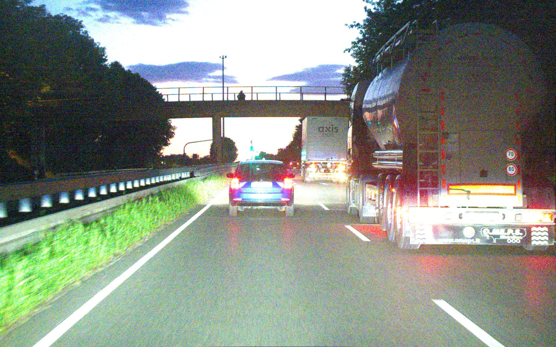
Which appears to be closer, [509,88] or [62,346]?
[62,346]

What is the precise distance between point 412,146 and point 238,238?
355 cm

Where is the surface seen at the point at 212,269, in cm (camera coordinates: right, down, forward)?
(-83, 131, 1309)

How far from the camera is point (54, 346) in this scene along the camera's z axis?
25.5 feet

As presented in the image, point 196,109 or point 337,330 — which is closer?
point 337,330

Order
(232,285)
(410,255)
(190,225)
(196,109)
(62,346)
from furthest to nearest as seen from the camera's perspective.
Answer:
(196,109)
(190,225)
(410,255)
(232,285)
(62,346)

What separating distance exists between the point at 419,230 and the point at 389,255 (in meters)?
0.59

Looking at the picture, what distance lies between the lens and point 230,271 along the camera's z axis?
13.0 meters

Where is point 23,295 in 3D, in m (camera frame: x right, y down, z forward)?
(-2.33, 1.15, 9.15)

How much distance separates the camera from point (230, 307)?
9.81 m

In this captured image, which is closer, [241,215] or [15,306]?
[15,306]

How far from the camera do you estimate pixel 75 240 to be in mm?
12341

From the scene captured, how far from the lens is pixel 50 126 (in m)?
78.6

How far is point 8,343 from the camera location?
794cm

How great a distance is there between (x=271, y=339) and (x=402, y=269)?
5.49 m

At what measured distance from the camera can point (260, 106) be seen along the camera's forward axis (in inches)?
2921

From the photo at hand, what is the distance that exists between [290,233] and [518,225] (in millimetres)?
5462

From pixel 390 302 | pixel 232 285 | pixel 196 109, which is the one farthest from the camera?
pixel 196 109

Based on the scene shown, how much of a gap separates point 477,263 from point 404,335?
6.28 meters

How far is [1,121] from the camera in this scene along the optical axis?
216 ft

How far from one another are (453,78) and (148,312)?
765 centimetres

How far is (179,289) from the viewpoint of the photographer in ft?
37.0

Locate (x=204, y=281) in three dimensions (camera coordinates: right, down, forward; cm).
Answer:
(-85, 133, 1186)
